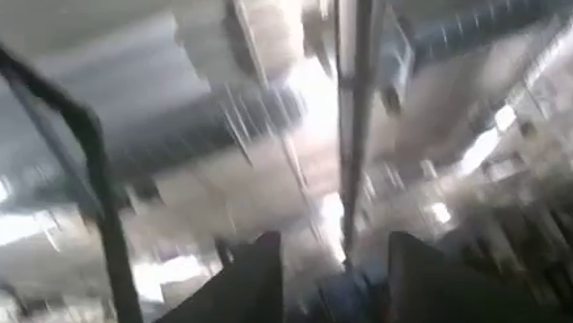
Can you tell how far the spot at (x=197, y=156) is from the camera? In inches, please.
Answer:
97.6 in
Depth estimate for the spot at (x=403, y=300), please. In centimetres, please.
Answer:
8.9 cm
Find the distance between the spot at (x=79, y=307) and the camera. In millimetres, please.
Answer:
3669 mm
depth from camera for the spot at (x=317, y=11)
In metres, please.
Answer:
1.815 m
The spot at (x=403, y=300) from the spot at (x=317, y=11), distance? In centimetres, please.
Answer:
184.9 cm
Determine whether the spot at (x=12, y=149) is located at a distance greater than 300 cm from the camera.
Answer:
no
